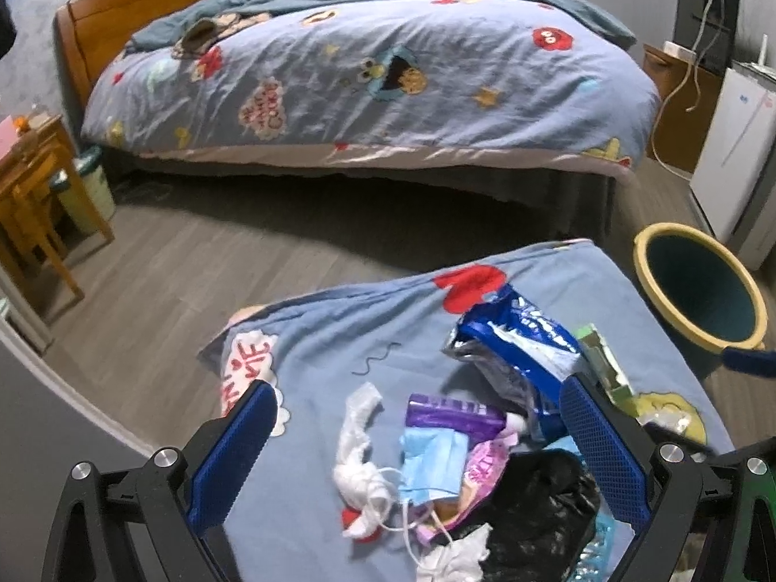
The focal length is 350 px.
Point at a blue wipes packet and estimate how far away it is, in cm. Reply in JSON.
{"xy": [523, 352], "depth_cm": 28.8}
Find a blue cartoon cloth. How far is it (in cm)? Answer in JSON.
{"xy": [334, 326], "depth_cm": 37.1}
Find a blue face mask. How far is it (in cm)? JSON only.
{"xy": [434, 454], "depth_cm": 25.3}
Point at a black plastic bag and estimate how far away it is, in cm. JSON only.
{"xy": [542, 508], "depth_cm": 20.2}
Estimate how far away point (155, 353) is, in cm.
60.7
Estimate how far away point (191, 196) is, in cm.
102.7
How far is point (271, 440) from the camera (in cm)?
28.6
